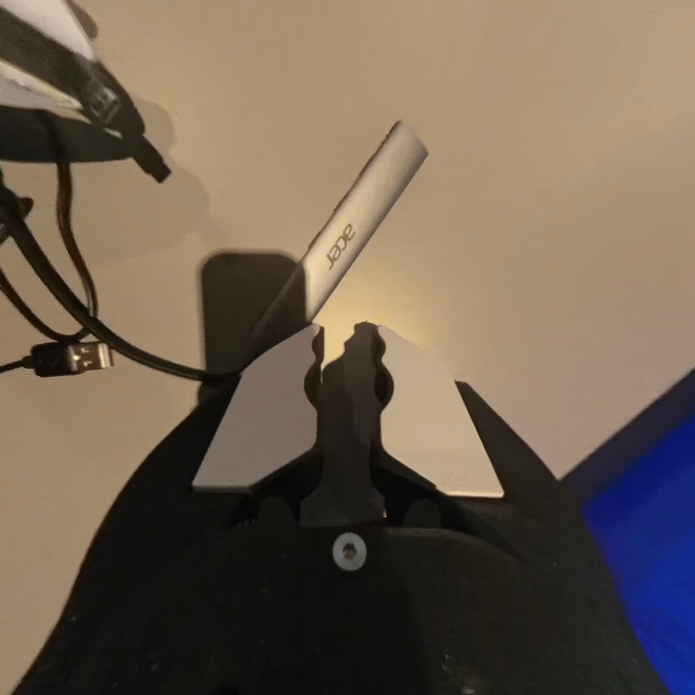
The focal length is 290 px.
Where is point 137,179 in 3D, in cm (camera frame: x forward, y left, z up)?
(13.2, 9.5, 7.6)

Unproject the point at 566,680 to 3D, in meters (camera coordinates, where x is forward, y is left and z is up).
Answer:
(0.037, -0.028, -0.042)

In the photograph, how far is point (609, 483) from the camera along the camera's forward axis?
0.576 feet

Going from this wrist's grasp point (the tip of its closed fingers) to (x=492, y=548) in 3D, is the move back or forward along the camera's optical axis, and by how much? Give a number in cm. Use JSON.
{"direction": "back", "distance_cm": 9.4}

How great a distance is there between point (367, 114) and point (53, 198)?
5.83 inches

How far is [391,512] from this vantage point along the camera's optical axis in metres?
0.156

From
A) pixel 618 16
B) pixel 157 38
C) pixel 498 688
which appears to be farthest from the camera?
pixel 618 16

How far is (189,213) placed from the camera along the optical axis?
136 mm

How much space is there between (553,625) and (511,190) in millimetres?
177

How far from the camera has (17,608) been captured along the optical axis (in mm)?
138

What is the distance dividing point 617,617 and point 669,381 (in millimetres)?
202

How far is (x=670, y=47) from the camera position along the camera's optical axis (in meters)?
0.160

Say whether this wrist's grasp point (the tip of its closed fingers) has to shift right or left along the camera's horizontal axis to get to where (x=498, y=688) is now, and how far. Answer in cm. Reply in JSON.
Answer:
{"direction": "right", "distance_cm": 1.9}

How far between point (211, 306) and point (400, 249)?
0.322ft

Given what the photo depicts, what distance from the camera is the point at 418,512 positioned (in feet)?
0.188

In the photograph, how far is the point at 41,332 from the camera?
0.131 m

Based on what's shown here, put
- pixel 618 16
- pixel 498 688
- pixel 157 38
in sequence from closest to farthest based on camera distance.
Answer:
pixel 498 688 < pixel 157 38 < pixel 618 16

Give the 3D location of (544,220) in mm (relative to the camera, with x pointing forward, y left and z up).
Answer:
(159, -107, 69)

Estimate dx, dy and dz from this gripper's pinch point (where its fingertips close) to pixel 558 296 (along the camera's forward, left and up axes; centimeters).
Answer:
(2.0, -11.8, 1.8)

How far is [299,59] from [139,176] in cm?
9.2

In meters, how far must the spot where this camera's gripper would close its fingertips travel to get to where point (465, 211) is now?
0.087

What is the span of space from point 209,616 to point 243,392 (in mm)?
52

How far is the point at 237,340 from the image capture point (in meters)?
0.143

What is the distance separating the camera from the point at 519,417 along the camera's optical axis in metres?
0.165

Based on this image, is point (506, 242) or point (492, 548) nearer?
point (492, 548)

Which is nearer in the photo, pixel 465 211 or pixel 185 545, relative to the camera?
pixel 185 545

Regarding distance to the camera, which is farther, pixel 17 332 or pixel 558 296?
pixel 558 296
